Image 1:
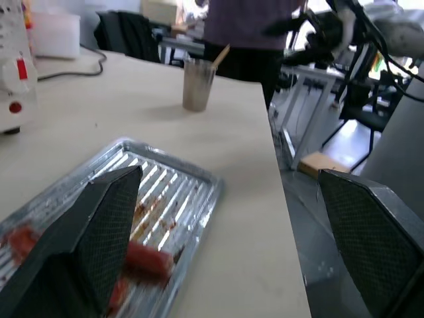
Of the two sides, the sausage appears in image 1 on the left.
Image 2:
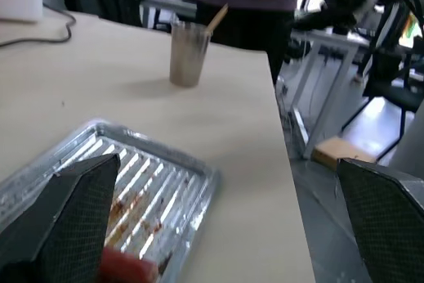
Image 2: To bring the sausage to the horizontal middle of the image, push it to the right.
